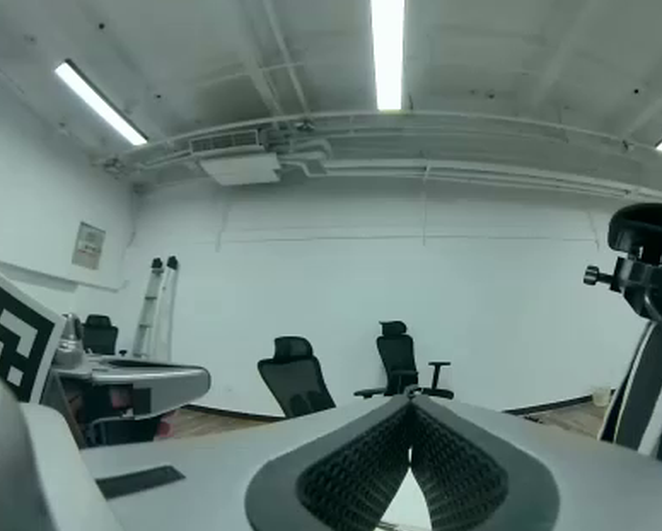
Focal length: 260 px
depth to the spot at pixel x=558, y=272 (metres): 2.23
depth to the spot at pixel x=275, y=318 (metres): 2.84
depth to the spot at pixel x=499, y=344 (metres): 2.27
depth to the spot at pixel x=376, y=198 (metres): 2.90
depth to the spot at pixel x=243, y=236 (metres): 3.14
